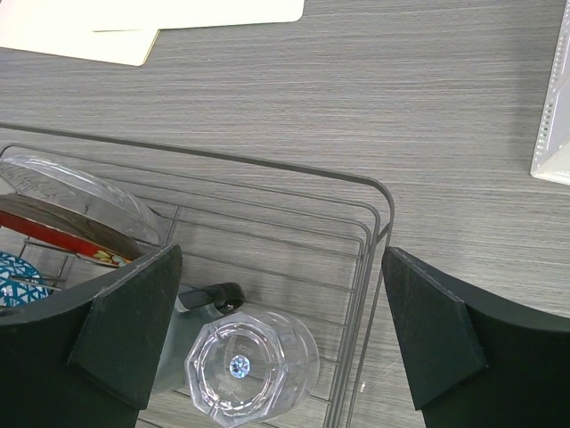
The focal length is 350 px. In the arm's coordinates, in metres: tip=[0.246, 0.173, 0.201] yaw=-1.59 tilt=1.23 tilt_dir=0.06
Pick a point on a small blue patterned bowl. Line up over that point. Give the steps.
Small blue patterned bowl: at (16, 293)
Where the gripper would land: (330, 301)
Offset right in the picture ≈ -0.279 m
Offset up in the picture ≈ 0.005 m
Picture right, in the arm's axes = (cos(yaw), sin(yaw)) = (cos(-1.59), sin(-1.59)) = (-0.019, -1.000)
Picture up, in the arm's axes = (-sin(yaw), cos(yaw)) = (1.000, -0.019)
Move = offset right · picture right + offset up · picture up = -0.279 · (-0.019, -1.000) + 0.005 · (1.000, -0.019) = (0.010, 0.279) m
New position = tip + move = (0.246, 0.173) + (0.010, 0.279) = (0.256, 0.452) m
Length of the move = √(0.010² + 0.279²) = 0.279 m
Already lined up (within 0.02 m)? 0.279 ≥ 0.02, so no
